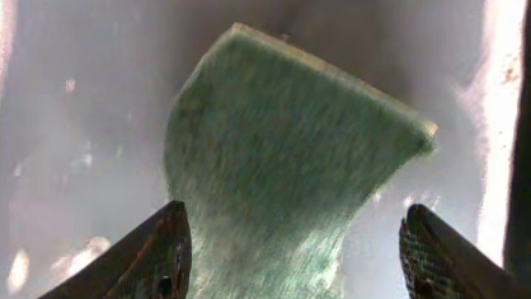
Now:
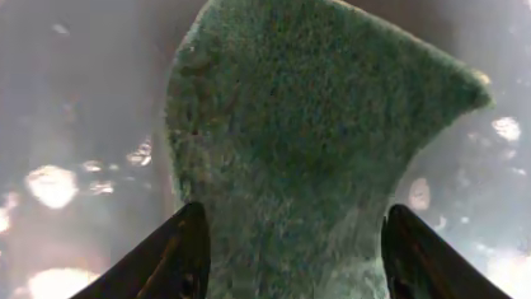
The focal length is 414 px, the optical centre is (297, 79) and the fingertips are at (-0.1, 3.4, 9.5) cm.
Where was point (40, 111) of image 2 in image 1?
[49, 127]
